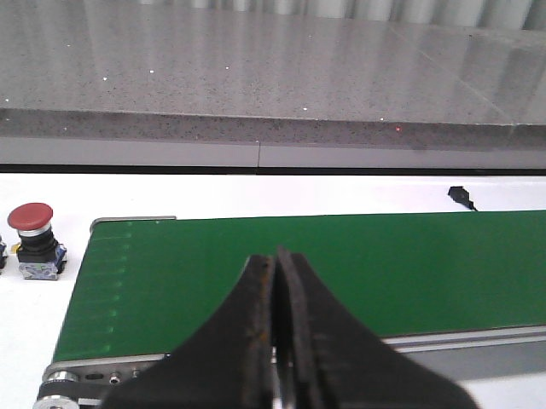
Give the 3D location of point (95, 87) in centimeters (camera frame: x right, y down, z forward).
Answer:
(-25.4, -14.1, 60.2)

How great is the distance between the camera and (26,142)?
0.567 meters

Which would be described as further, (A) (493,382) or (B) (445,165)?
(B) (445,165)

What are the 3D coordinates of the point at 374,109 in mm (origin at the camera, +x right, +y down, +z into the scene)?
(149, -113, 622)

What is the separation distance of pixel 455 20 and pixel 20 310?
1194 mm

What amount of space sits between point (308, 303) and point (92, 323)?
11.03 inches

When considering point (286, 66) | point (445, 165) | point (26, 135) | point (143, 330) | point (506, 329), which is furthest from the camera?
point (286, 66)

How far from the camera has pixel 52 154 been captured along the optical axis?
0.582 meters

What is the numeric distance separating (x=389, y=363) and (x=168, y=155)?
56.5 cm

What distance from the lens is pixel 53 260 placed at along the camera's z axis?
16.66 inches

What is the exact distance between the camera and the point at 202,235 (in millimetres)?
408

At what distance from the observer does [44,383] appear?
0.278 m

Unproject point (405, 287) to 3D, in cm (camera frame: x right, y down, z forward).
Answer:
(11.7, 9.1, 37.4)

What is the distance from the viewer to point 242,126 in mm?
575

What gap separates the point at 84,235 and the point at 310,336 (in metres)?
0.475

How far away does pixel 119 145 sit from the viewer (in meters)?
0.582

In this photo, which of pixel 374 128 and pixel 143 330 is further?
pixel 374 128

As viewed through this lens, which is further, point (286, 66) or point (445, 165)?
point (286, 66)

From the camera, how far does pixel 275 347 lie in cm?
11.4

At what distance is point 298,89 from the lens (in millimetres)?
661

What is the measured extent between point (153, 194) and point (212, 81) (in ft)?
0.693

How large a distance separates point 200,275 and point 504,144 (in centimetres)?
52.2

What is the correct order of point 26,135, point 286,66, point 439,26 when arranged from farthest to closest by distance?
1. point 439,26
2. point 286,66
3. point 26,135
